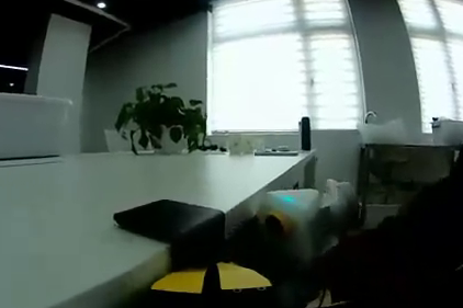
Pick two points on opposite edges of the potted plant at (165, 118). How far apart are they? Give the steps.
Actual span ≈ 39.3 cm
Opposite edges: (117, 118), (205, 118)
Span in the image = 205 - 117 = 88 px
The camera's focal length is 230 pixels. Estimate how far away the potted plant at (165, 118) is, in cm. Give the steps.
Distance = focal length × actual span / span in the image = 230 × 39.3 / 88 = 102.7 cm
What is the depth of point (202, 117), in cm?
100.7
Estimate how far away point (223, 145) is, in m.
2.566
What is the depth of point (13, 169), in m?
0.368
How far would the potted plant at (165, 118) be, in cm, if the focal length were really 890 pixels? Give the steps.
Distance = focal length × actual span / span in the image = 890 × 39.3 / 88 = 397.5 cm
